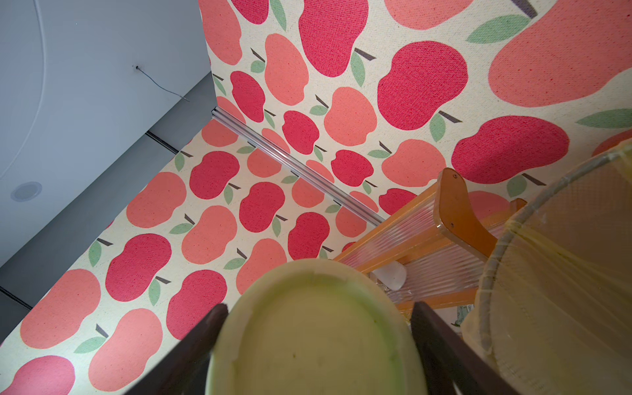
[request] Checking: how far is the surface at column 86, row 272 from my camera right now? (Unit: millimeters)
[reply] 641
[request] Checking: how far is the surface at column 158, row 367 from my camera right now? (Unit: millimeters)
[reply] 62
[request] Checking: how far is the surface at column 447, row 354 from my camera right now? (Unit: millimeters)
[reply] 70
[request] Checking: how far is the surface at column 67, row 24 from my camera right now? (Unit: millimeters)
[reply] 1200
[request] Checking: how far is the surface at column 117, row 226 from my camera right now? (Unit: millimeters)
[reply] 690
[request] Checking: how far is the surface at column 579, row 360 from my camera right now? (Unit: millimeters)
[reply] 186
